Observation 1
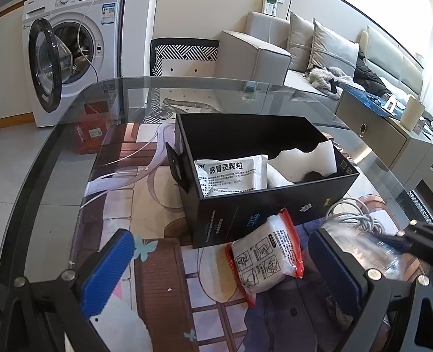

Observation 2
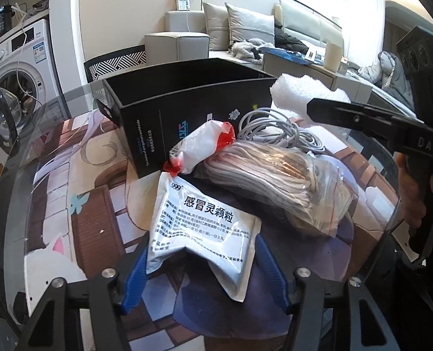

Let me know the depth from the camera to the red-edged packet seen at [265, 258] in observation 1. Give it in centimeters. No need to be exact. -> 15 centimetres
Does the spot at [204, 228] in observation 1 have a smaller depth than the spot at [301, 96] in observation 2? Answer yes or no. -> no
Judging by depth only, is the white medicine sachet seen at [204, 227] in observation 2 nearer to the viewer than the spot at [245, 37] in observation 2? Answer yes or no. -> yes
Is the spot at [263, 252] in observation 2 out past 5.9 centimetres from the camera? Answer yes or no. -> yes
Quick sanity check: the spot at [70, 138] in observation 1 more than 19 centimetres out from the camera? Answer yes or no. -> yes
